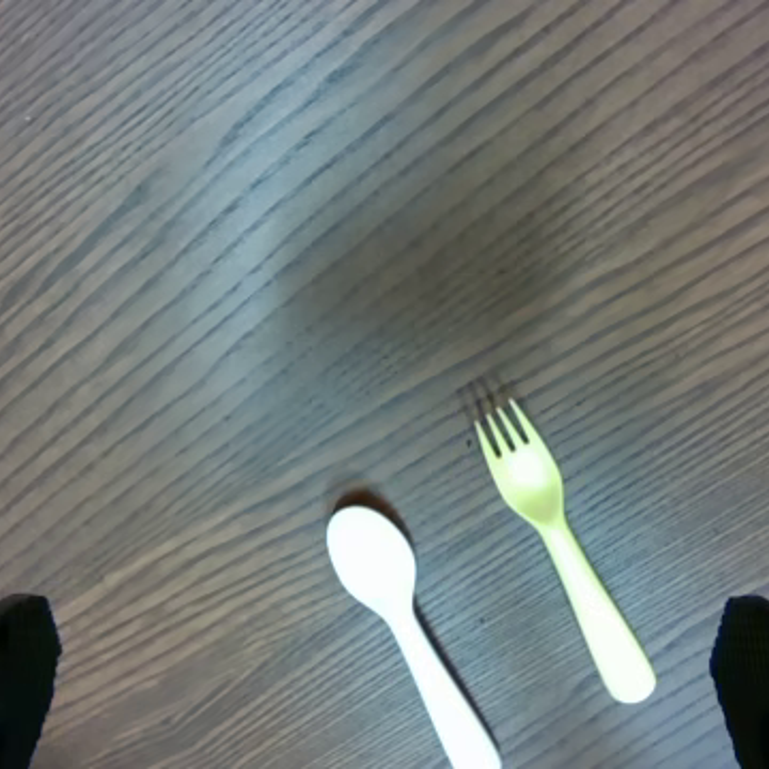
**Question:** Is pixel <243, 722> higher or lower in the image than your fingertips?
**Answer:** lower

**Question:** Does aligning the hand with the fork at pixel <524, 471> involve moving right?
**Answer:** yep

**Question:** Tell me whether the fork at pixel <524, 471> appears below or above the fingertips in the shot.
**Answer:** above

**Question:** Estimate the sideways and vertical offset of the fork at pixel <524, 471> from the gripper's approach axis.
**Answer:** 0.060 m right / 0.078 m down

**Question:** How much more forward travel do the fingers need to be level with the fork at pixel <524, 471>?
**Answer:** approximately 0.169 m

